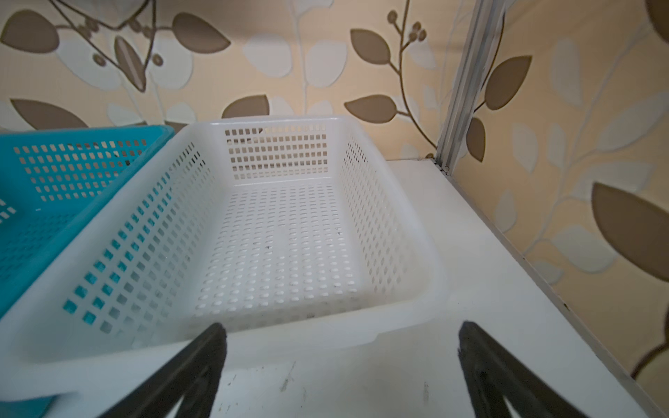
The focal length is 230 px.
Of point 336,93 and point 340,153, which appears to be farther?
point 336,93

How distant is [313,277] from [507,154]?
1.221 ft

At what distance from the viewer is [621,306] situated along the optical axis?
25.4 centimetres

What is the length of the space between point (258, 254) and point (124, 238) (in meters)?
0.127

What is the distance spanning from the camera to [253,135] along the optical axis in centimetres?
38.3

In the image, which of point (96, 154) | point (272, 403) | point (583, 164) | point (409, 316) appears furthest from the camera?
point (96, 154)

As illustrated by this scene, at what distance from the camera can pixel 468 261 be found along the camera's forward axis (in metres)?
0.298

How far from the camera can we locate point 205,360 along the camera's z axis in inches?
3.31

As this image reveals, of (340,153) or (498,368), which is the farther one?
(340,153)

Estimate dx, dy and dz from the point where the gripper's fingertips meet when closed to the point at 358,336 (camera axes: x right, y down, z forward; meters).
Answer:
(0.010, 0.018, 0.034)

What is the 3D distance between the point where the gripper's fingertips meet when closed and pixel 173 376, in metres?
0.055

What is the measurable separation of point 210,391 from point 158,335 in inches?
6.38

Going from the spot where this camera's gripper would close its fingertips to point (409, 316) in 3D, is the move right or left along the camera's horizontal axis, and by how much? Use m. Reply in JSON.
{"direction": "right", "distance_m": 0.039}

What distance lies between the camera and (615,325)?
26.0cm

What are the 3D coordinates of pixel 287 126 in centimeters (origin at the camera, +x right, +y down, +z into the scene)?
(-9.2, -11.8, 38.9)

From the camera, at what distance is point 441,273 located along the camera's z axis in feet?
0.508

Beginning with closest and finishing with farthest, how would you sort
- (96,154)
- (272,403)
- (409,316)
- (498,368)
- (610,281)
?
(498,368)
(409,316)
(272,403)
(610,281)
(96,154)

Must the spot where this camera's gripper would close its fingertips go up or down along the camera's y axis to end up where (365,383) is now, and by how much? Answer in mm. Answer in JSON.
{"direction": "down", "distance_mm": 92}

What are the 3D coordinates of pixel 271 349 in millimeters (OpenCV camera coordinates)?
(-37, 72, 122)

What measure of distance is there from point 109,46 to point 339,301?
0.514m

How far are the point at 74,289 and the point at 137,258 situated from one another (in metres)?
0.051

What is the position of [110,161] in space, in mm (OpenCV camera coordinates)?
(-367, -62, 369)

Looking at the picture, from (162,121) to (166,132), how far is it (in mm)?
154

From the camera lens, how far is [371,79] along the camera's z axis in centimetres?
44.9

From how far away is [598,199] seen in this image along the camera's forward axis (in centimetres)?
27.1

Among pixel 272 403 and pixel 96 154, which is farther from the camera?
pixel 96 154

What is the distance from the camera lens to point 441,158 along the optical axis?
21.17 inches
